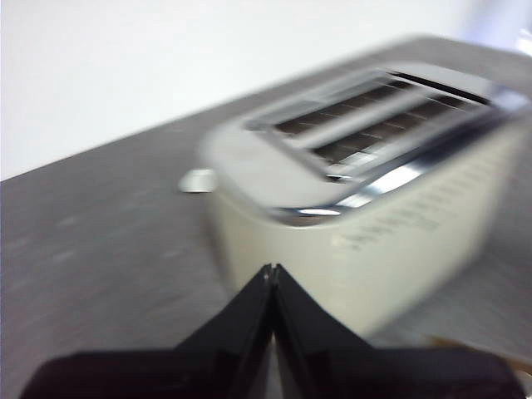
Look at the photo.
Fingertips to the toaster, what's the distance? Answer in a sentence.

Distance is 0.115m.

